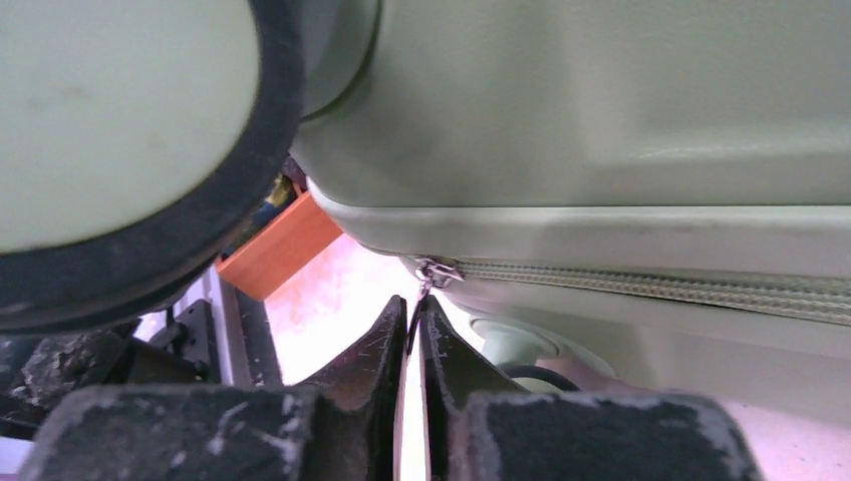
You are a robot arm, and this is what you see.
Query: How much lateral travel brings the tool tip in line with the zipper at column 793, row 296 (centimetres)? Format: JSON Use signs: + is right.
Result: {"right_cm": 7.0}
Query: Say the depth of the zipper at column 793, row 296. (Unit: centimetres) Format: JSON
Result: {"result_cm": 7.8}
